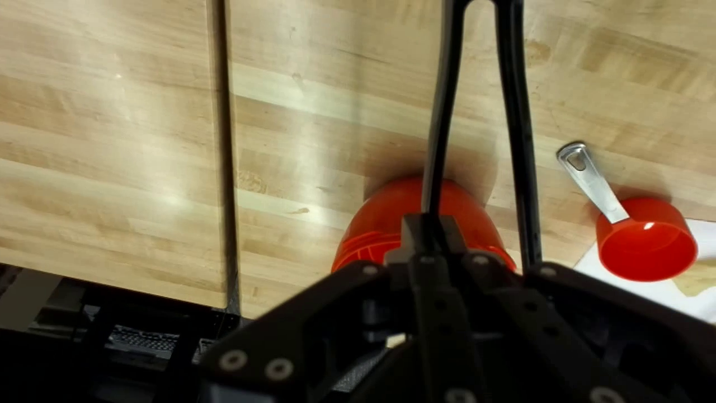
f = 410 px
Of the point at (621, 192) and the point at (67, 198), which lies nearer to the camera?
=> The point at (621, 192) is the nearer one.
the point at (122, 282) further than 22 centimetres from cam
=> yep
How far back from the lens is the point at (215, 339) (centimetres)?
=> That's 138.7 centimetres.
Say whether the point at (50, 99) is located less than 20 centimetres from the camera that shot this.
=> nope
